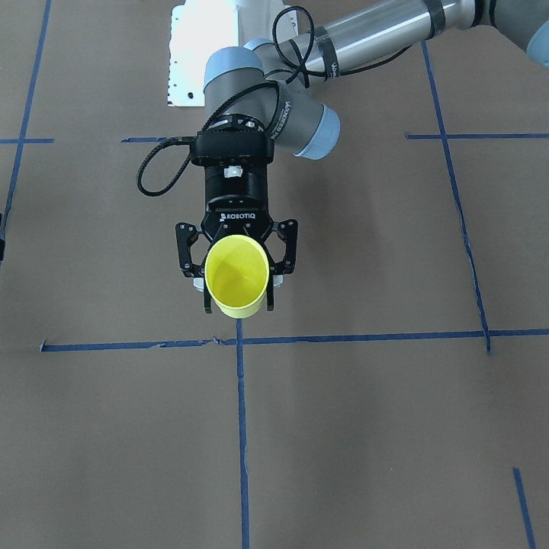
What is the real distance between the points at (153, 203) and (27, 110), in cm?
32.6
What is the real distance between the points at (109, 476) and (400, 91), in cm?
87.6
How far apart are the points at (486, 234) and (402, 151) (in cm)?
22.3
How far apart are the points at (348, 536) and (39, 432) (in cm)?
46.5
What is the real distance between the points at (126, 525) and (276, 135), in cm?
56.5
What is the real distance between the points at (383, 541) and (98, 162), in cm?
78.2
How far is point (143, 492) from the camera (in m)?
0.74
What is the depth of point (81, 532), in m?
0.72
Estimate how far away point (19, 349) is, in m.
0.81
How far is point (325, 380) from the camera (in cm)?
81.4
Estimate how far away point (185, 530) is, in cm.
72.5
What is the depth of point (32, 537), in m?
0.71
